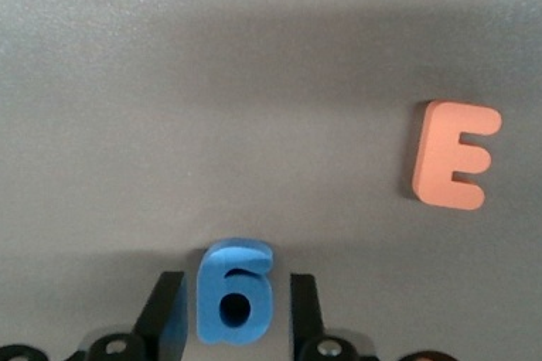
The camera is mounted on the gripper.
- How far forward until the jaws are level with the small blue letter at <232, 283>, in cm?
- about 0.6cm
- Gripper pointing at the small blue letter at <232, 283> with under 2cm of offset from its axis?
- yes
